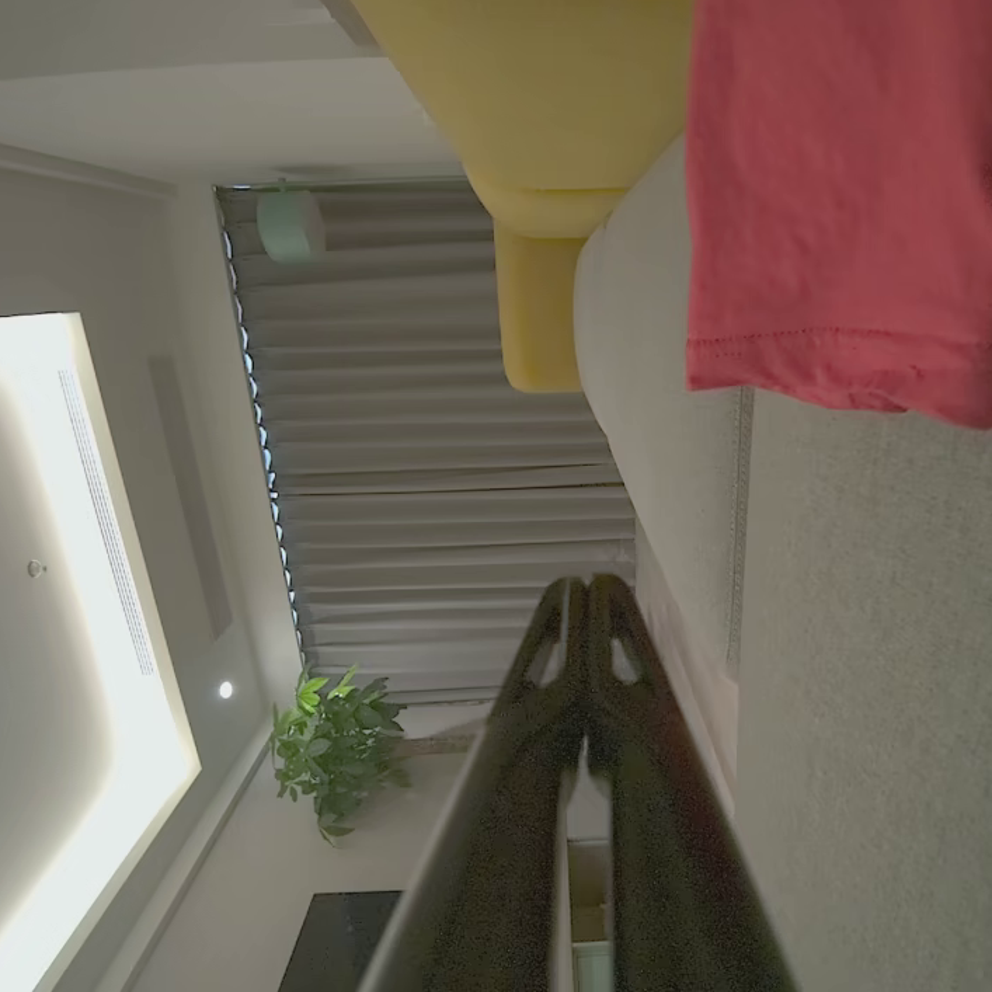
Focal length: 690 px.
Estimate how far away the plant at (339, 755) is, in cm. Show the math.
Actual span: about 56.4 cm
Opposite edges: (275, 764), (395, 749)
Span in the image = sqrt((395 - 275)^2 + (764 - 749)^2) = 121 px
Distance = focal length * actual span / span in the image = 690 * 56.4 / 121 = 321.6 cm
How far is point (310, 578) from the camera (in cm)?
390.8
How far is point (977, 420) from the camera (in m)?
0.137
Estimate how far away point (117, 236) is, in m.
2.849
